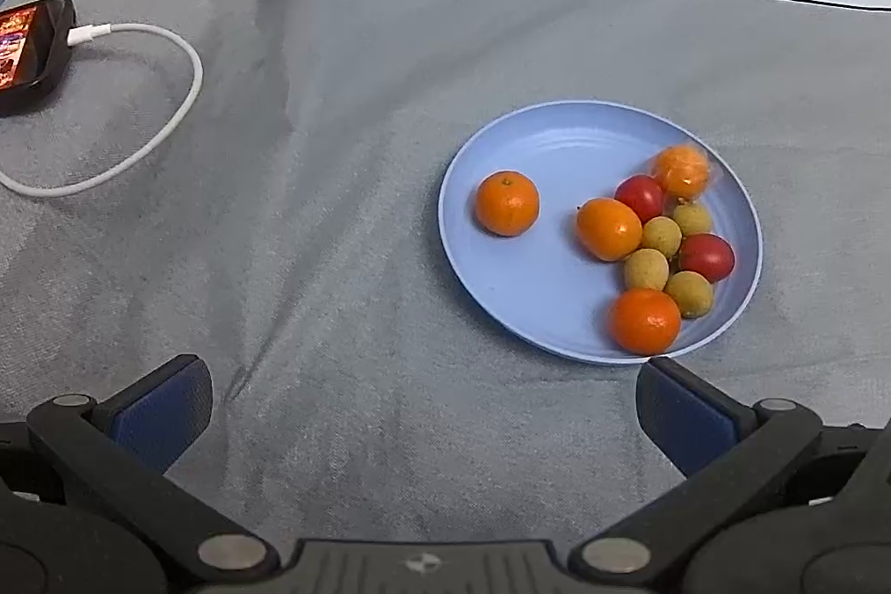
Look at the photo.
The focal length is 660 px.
Q: Find the true width of the orange at (508, 201).
(1) 61mm (2) 23mm (3) 38mm (4) 99mm
A: (3)
Q: Give an estimate of the distance between the blue plate at (537, 281) and the red tomato at (703, 253).
(1) 173mm (2) 99mm
A: (2)
Q: Give me the depth of the orange at (508, 201).
(1) 1494mm (2) 750mm (3) 376mm
A: (3)
